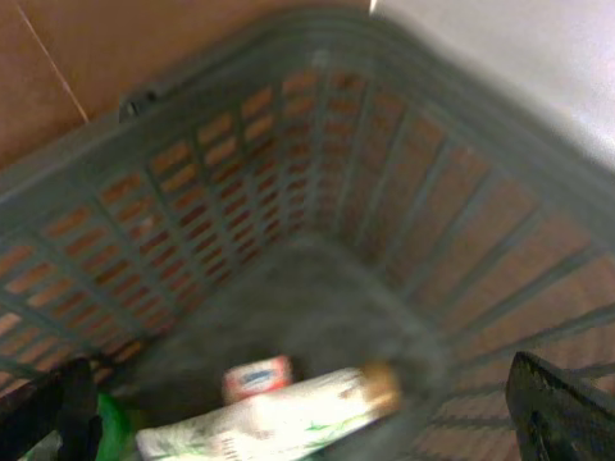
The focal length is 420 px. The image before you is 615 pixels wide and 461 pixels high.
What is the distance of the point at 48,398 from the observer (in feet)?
0.261

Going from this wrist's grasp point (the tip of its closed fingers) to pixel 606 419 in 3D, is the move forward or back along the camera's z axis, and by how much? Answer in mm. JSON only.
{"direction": "back", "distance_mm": 29}

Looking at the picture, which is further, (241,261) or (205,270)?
(241,261)

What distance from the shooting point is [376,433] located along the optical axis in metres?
0.380

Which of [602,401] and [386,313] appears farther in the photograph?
[386,313]

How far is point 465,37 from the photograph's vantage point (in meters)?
0.519

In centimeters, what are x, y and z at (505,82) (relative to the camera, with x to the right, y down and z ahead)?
(24.8, -18.5, 52.0)

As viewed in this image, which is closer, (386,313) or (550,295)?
(550,295)

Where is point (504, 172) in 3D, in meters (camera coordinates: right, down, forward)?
(0.117, -0.035, 0.247)

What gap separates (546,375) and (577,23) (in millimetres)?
478

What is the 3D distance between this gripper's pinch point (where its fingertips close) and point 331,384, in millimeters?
269

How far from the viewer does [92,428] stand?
0.322 ft

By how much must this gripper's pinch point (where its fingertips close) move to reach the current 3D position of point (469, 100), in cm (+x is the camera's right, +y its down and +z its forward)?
(9.4, -10.8, 14.2)

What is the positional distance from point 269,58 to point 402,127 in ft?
0.330

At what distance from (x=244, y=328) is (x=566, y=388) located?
1.228 ft

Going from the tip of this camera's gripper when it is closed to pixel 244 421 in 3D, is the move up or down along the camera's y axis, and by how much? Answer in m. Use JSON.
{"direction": "down", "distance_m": 0.117}

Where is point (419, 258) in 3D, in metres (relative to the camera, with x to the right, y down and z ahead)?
(0.098, 0.024, 0.364)

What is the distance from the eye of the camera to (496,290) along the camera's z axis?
312 mm

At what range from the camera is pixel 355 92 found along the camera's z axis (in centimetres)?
29.5

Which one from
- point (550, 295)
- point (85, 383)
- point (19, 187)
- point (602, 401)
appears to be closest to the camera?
point (602, 401)

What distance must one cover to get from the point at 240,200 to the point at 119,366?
196 mm

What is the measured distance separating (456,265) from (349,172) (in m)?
0.122

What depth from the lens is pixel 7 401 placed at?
7.3 cm

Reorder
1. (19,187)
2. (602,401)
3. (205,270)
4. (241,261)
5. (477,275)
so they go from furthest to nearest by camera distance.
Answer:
1. (241,261)
2. (205,270)
3. (477,275)
4. (19,187)
5. (602,401)

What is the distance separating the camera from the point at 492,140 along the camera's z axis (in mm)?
241

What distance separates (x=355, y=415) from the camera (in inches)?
13.37

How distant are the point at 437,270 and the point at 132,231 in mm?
244
